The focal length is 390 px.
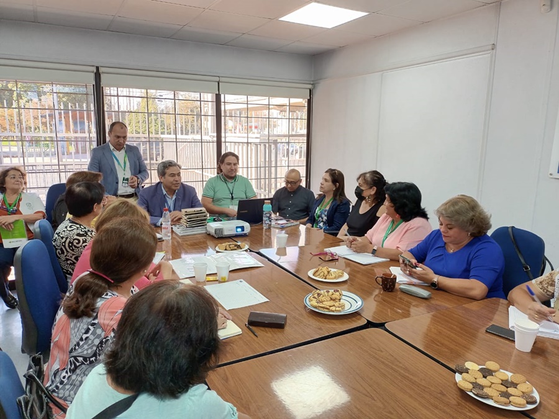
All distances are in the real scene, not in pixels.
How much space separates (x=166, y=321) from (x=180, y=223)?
8.05ft

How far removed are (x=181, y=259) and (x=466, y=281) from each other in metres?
1.57

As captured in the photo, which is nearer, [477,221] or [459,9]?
[477,221]

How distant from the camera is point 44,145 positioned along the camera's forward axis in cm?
439

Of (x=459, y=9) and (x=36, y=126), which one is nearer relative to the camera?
(x=459, y=9)

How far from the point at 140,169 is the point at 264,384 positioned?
3.67m

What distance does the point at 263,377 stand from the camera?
1176 millimetres

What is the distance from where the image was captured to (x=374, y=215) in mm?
3199

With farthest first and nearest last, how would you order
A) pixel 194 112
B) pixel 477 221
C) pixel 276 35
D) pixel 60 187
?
pixel 194 112
pixel 276 35
pixel 60 187
pixel 477 221

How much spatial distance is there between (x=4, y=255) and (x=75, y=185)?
1610 mm

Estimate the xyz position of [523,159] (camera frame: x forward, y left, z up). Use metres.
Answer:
(3.18, -2.00, 0.41)

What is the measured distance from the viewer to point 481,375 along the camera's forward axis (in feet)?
3.74

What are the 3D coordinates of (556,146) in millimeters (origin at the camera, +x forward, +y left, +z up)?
(2928, -2099, 479)

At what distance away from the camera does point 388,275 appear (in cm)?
188

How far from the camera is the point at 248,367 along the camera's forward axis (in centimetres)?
123

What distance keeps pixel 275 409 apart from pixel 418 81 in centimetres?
386

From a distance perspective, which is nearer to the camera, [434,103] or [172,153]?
[434,103]

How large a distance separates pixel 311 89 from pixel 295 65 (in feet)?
1.41

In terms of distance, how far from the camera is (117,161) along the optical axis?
13.6 ft

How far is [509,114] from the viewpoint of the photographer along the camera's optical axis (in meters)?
3.25

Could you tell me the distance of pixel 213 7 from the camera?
136 inches

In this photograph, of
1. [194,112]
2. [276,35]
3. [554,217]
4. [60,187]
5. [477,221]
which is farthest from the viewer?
[194,112]

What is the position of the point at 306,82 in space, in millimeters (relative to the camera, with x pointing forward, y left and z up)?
(5598, -391, 1833)
